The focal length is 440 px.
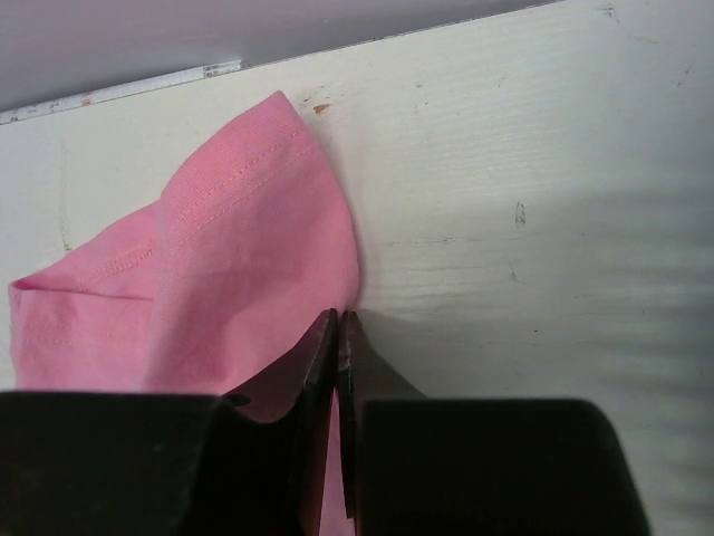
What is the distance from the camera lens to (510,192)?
0.14m

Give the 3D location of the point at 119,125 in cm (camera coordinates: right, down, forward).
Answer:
(-10.6, -6.6, 19.2)

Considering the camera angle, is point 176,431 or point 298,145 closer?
point 176,431

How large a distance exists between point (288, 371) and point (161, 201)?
0.265ft

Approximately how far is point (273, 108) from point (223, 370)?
0.304 feet

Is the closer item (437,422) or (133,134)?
(437,422)

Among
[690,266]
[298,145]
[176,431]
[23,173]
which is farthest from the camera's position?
[23,173]

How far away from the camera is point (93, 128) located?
0.20 m

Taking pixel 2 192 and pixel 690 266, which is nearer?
pixel 690 266

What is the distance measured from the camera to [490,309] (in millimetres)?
137

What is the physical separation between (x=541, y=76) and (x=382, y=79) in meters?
0.05

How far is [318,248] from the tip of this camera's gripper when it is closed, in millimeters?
27

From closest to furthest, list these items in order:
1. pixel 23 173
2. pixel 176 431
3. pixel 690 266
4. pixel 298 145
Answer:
pixel 176 431
pixel 690 266
pixel 298 145
pixel 23 173

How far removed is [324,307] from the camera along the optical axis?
15.2 centimetres

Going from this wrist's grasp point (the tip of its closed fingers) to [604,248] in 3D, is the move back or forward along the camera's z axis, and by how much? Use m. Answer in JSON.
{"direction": "back", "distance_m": 0.022}

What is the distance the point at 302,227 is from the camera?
0.15 meters

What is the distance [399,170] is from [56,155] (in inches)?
6.59

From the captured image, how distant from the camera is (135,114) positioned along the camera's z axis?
19.0 cm

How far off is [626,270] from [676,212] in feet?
0.07

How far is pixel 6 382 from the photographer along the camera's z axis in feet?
0.67

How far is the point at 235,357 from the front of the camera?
0.16 meters

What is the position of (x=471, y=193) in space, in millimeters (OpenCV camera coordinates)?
(37, -26, 141)

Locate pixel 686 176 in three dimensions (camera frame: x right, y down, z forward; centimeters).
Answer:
(9.3, -2.8, 12.2)

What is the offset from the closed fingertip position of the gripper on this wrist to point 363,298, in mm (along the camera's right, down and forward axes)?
(8, -8, 1)

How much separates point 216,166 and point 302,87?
1.95 inches

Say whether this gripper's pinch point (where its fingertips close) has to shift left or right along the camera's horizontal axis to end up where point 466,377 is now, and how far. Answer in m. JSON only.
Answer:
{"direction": "right", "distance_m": 0.041}

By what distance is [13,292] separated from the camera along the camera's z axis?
0.625 feet
